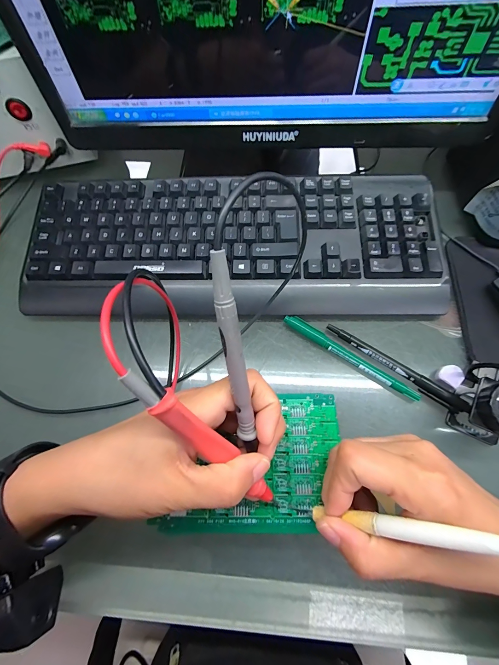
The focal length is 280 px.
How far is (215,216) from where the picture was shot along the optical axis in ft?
0.98

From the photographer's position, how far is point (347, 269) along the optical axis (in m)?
0.28

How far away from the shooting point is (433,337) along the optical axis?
0.925 feet

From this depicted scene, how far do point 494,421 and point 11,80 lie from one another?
543mm

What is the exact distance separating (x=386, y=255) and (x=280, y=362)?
15.1cm

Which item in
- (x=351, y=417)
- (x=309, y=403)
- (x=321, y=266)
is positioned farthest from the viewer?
(x=321, y=266)

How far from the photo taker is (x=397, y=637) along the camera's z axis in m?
0.20

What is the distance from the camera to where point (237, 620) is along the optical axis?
21.0 centimetres

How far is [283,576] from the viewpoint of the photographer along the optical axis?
21.4cm

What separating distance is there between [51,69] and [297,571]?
1.572 feet

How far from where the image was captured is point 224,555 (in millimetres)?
222

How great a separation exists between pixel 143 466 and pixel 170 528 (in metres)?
0.08

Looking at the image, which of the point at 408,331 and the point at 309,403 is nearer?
the point at 309,403

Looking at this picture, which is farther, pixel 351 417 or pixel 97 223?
pixel 97 223

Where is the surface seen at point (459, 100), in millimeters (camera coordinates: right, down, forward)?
(191, -211, 255)

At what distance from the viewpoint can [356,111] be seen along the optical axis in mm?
270

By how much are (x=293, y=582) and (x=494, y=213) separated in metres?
0.39

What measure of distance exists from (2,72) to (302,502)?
48.5cm

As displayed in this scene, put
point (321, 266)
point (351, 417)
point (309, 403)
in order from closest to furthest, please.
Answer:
point (309, 403) → point (351, 417) → point (321, 266)

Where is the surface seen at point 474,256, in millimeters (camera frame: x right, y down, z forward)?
(248, -83, 309)

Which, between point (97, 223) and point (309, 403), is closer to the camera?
point (309, 403)

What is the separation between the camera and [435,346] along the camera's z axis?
0.28m

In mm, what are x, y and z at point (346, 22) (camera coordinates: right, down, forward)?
(76, -242, 219)
